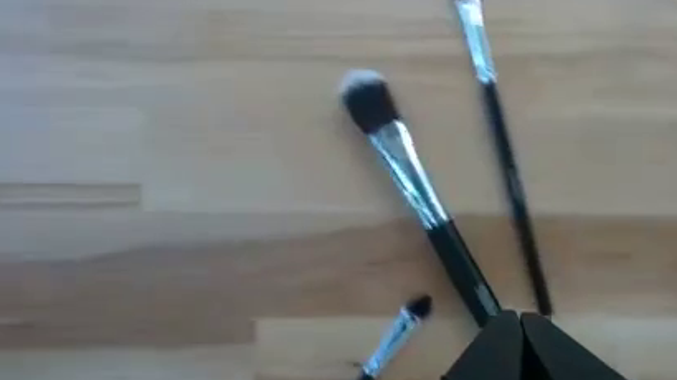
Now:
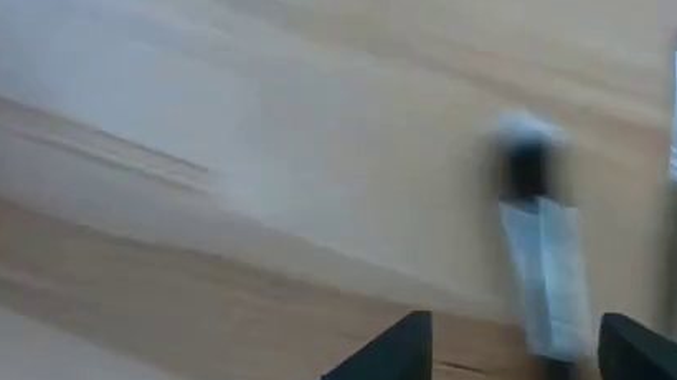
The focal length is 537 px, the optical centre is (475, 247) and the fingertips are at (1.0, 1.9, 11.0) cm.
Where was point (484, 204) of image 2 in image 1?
[353, 140]
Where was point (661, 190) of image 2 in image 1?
[473, 95]
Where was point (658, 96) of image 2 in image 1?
[449, 33]
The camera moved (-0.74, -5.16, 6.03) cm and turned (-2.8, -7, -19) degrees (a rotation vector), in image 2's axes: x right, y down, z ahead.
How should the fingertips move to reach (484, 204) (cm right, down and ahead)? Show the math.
Same point in image 1: (353, 140)
Lens distortion: small
Without the rotation = (353, 140) rotated by (2.8, 7, 19) degrees = (464, 92)
Shift in y = 92 − 204 = -112 px
Pixels from centre = 92 − 247 = -155 px
Depth = (focal length × move down − pixels from centre × move ahead) / shift = (537 × (-5.16) − (-155) × 6.03) / (-112) = (-2770.92 − (-934.65)) / (-112) = -1836.27 / (-112) = 16.4 cm
Right of the camera = (x − centre x) × depth / focal length = (484 − 475) × 16.4 / 537 = 0.3 cm
Down from the camera = (y − centre y) × depth / focal length = (204 − 247) × 16.4 / 537 = -1.3 cm
Offset = (right, down, depth) − fingertips = (0.3, -1.3, 16.4) − (1.0, 1.9, 11.0) = (-0.7, -3.2, 5.4) cm
Would the fingertips close on that exact spot? no
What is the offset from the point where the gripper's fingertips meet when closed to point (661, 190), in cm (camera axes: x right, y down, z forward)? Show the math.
Same point in image 1: (473, 95)
Lens distortion: small
Without the rotation = (473, 95) rotated by (2.8, 7, 19) degrees = (594, 83)
Shift in y = 83 − 190 = -107 px
Pixels from centre = 83 − 247 = -164 px
Depth = (focal length × move down − pixels from centre × move ahead) / shift = (537 × (-5.16) − (-164) × 6.03) / (-107) = (-2770.92 − (-988.92)) / (-107) = -1782 / (-107) = 16.7 cm
Right of the camera = (x − centre x) × depth / focal length = (661 − 475) × 16.7 / 537 = 5.8 cm
Down from the camera = (y − centre y) × depth / focal length = (190 − 247) × 16.7 / 537 = -1.8 cm
Offset = (right, down, depth) − fingertips = (5.8, -1.8, 16.7) − (1.0, 1.9, 11.0) = (4.8, -3.7, 5.7) cm
Would the fingertips close on that exact spot? no
